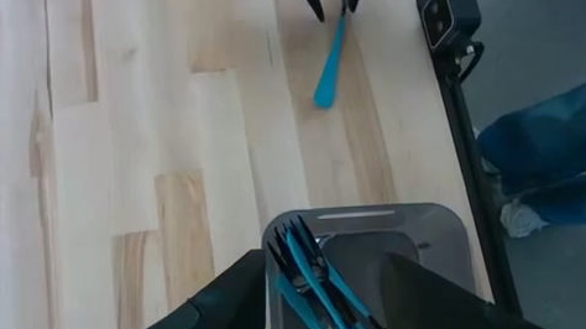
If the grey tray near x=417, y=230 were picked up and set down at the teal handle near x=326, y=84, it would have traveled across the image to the left.
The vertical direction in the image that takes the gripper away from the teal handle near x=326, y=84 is down.
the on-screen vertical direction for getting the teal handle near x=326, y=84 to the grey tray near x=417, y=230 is down
